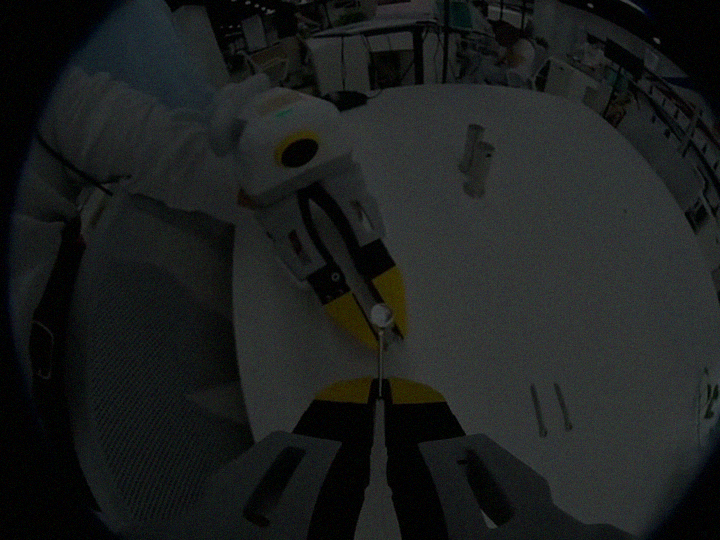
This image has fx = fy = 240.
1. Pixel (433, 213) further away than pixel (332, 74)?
No.
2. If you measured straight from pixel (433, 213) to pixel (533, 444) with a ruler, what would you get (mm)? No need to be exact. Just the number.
248
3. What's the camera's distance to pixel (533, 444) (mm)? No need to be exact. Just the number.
125
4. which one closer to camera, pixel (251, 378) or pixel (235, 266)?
pixel (251, 378)
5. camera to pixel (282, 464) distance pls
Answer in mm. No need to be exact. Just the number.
44
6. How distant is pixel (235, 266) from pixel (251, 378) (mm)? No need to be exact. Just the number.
126
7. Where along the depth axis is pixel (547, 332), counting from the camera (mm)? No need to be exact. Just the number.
169
